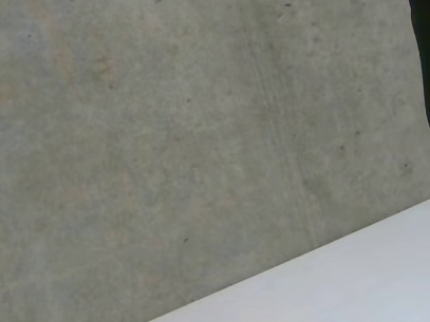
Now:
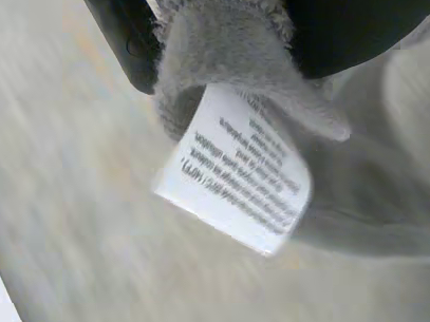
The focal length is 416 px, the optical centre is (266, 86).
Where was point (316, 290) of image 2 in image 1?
[141, 222]
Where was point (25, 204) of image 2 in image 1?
out of view
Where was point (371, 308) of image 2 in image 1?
[177, 244]
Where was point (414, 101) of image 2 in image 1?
[264, 106]
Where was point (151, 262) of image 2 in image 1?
[14, 171]
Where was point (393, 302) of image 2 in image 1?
[195, 243]
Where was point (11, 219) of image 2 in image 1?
out of view
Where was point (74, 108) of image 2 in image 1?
out of view
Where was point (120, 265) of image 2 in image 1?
out of view
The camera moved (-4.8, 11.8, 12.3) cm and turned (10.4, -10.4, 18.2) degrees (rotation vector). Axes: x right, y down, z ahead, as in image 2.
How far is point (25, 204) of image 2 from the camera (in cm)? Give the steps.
In image 1: out of view, so can't triangulate
Estimated depth ≈ 51.7 cm
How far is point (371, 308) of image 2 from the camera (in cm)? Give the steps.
In image 1: (177, 244)
Lens distortion: small
With the camera's turn undone = (177, 244) rotated by (-10.4, 10.4, -18.2) degrees = (318, 344)
Disparity in x = 318 − 371 = -53 px
Pixels from centre = 318 − 266 = 52 px
Depth = (focal length × move right − pixels from centre × move ahead) ÷ disparity = (416 × (-4.8) − 52 × 12.3) ÷ (-53) = (-1996.8 − 639.6) ÷ (-53) = -2636.4 ÷ (-53) = 49.7 cm
